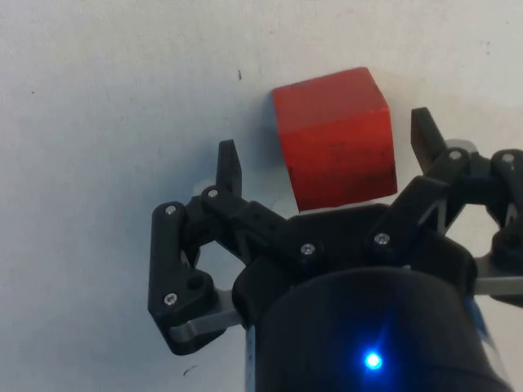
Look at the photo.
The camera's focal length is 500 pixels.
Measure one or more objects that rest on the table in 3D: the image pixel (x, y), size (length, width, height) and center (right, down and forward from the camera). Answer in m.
red cube: [334, 131], [0.048, 0.047, 0.053], [0.035, -0.030, 0.251] m

